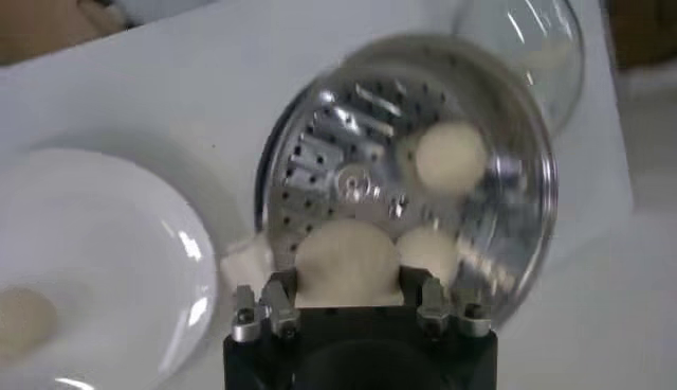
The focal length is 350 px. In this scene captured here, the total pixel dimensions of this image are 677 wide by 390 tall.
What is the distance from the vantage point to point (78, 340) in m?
0.426

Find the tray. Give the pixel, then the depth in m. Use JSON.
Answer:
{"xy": [348, 148], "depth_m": 0.356}

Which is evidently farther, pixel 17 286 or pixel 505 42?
pixel 505 42

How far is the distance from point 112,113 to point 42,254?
183 mm

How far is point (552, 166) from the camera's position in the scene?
0.352m

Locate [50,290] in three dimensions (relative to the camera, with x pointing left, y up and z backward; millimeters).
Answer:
(346, -106, -411)

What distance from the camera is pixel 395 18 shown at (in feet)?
1.667

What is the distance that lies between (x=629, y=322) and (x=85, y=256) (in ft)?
3.004

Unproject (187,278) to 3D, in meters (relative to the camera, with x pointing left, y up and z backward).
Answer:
(0.198, -0.099, -0.448)

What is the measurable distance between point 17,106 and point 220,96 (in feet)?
0.711

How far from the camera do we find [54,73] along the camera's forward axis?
15.42 inches

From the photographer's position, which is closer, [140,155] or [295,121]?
[295,121]

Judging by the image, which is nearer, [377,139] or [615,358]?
[377,139]

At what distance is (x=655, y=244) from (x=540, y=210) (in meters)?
0.621

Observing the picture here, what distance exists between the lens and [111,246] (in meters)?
0.424

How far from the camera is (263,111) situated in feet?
1.534

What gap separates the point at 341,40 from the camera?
48.7 cm

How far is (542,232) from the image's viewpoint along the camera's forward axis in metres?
0.364
